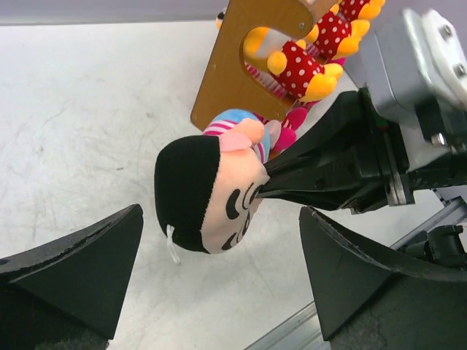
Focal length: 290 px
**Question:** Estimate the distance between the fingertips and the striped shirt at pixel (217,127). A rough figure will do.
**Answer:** 14cm.

